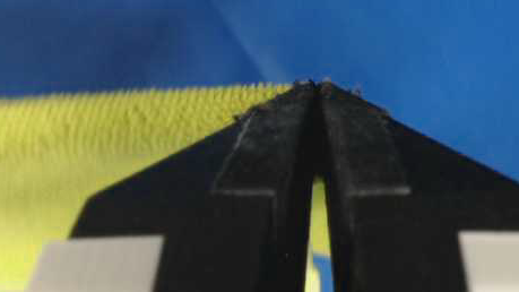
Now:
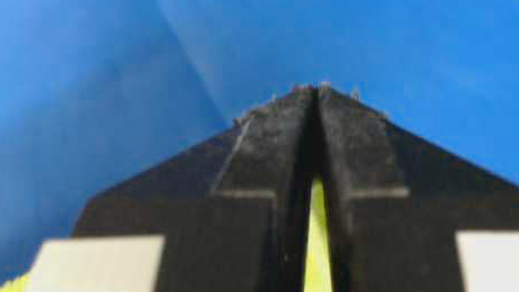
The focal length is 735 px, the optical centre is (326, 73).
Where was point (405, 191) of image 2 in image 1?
on the gripper
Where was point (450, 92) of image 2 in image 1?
out of view
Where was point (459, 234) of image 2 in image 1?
on the gripper
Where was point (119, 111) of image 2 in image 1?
out of view
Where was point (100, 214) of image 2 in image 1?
on the gripper
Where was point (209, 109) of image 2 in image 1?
out of view
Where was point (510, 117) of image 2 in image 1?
out of view
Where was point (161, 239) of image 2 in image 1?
on the gripper
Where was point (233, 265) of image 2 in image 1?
on the gripper
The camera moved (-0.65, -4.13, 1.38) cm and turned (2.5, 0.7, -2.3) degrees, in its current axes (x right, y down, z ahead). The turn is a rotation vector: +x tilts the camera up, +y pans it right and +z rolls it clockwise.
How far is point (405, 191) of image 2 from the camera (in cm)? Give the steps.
Same point in image 1: it moves with the camera, so can't triangulate
Depth: about 8.4 cm
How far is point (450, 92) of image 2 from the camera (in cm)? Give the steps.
Same point in image 1: out of view, so can't triangulate
Depth: about 34.6 cm
